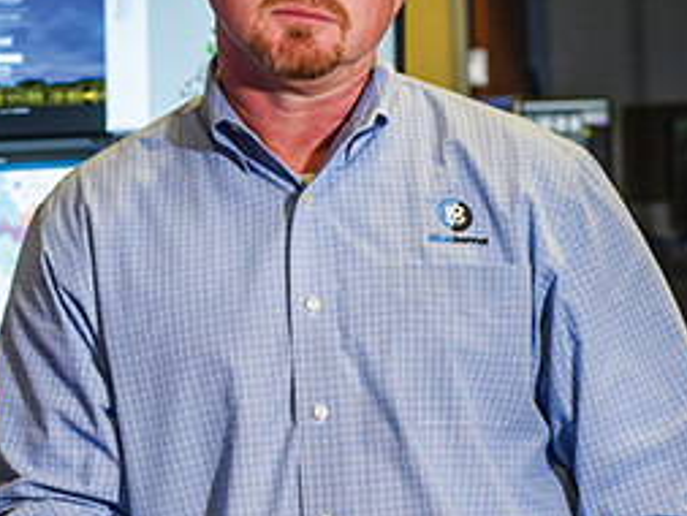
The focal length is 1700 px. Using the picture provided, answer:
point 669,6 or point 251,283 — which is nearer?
point 251,283

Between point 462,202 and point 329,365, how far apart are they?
0.19m

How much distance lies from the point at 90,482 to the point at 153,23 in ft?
3.85

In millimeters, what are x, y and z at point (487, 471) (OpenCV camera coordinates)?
(124, 184, 1467)

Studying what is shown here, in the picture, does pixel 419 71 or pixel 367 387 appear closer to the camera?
pixel 367 387

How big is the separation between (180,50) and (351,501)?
1.25 metres

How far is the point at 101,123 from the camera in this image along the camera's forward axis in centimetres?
252

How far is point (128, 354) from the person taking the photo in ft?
4.97

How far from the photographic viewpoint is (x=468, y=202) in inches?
59.4

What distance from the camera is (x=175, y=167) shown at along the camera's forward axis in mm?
1575

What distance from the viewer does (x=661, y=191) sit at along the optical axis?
6785mm

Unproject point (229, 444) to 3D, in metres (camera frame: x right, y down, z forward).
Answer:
(-0.10, 0.16, 1.48)

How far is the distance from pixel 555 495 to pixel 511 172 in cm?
29

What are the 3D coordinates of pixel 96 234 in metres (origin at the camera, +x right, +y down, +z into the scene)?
(-0.23, -0.02, 1.54)

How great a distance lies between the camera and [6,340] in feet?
5.16

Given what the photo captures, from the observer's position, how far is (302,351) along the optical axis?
4.87ft

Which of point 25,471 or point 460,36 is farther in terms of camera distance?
point 460,36

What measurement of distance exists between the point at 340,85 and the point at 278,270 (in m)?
0.18

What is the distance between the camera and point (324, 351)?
1.48 m

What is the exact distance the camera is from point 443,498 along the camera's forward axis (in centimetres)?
145

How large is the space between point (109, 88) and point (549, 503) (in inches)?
48.6
